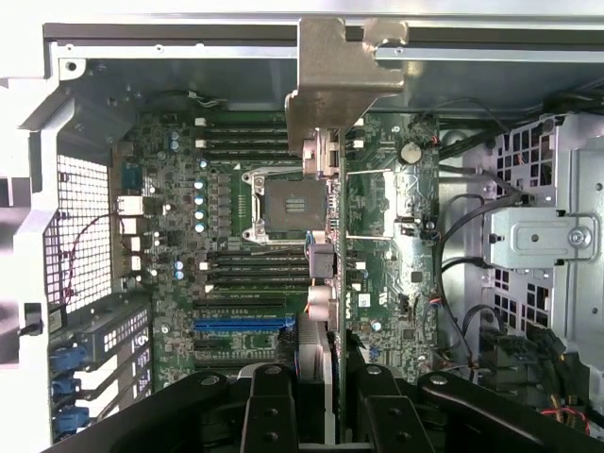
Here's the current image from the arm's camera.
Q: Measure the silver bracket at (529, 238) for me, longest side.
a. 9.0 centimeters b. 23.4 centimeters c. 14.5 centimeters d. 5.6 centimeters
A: a.
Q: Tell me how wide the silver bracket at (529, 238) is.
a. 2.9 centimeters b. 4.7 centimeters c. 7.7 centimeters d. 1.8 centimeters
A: b.
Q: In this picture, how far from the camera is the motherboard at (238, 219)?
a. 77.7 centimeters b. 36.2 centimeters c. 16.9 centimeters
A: b.
